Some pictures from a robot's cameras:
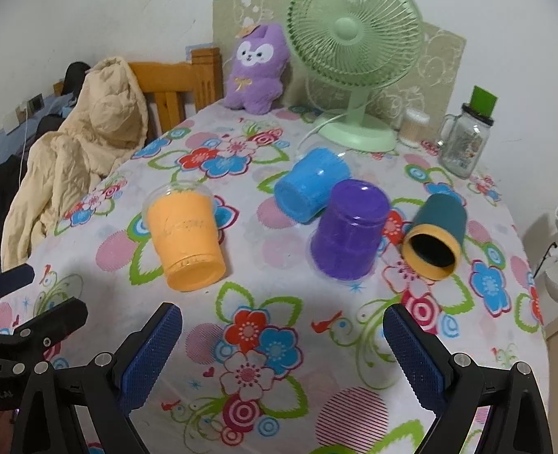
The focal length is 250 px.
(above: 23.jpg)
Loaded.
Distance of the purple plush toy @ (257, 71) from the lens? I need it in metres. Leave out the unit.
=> 0.459
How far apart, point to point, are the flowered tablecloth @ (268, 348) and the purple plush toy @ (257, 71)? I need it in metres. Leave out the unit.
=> 0.506
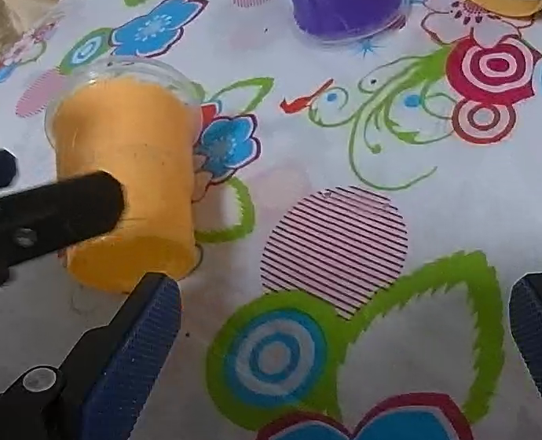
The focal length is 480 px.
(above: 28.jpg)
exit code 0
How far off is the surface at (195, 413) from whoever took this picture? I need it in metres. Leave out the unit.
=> 0.171
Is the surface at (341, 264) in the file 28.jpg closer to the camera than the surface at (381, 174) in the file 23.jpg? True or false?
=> True.
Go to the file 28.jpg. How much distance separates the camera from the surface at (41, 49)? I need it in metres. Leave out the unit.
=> 0.416
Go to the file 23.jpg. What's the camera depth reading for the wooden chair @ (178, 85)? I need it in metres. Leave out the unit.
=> 0.588
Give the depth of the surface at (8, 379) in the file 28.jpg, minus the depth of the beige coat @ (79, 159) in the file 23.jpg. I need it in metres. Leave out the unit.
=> -0.239
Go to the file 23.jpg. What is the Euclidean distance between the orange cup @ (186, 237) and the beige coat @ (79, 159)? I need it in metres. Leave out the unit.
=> 0.502
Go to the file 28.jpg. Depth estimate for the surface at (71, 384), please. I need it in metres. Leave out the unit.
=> 0.080
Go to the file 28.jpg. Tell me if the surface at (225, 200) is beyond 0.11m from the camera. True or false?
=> True.
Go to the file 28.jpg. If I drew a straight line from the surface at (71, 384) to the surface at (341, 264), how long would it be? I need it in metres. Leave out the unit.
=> 0.125
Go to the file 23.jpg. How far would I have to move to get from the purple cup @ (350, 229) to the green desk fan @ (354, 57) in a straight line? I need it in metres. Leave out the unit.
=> 0.273
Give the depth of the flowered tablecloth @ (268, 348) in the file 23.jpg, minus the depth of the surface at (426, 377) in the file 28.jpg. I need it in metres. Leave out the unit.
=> 0.037
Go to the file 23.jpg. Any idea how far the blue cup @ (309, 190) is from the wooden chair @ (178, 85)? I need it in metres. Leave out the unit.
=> 0.582
